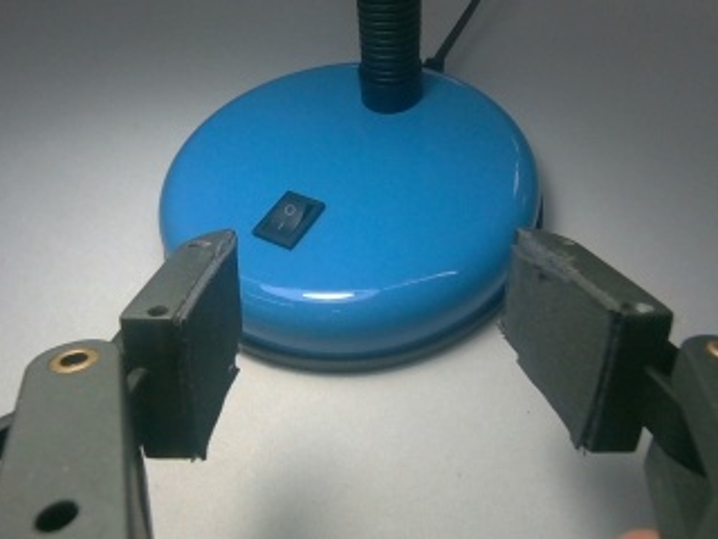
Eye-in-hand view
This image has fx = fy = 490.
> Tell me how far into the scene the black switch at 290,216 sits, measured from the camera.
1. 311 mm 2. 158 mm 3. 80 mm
2.
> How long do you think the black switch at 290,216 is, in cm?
2.0 cm
